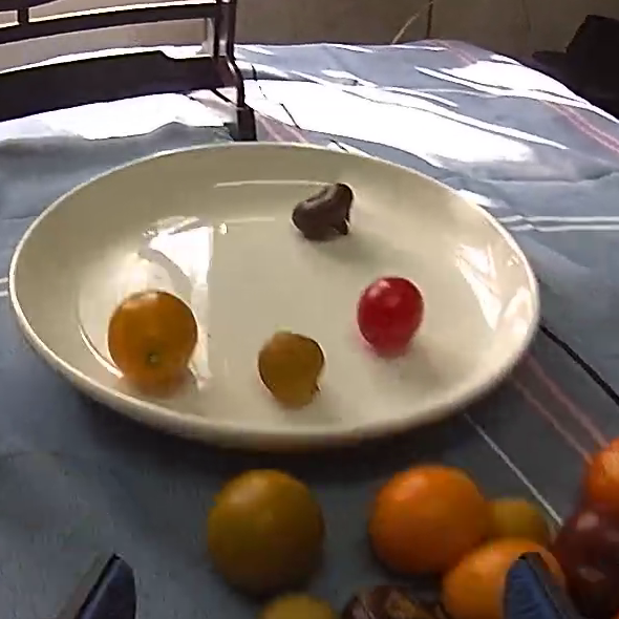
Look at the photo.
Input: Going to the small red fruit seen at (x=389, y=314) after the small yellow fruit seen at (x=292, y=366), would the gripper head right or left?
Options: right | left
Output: right
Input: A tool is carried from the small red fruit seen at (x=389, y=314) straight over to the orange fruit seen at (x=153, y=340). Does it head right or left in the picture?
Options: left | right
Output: left
